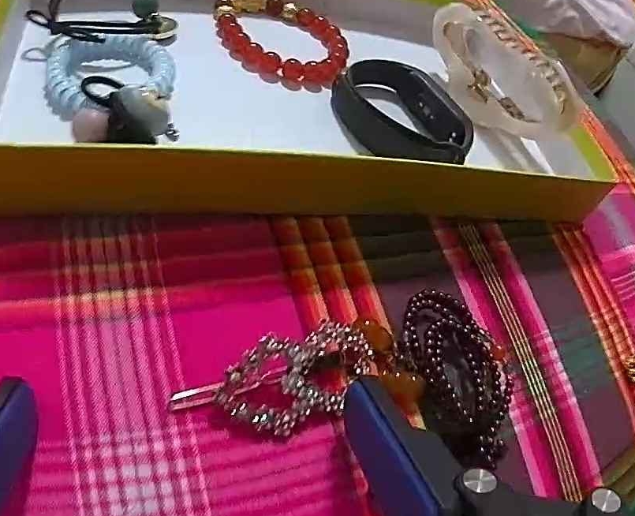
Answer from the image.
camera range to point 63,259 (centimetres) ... 12.9
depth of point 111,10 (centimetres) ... 20.4
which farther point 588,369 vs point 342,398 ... point 588,369
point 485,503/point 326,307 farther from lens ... point 326,307
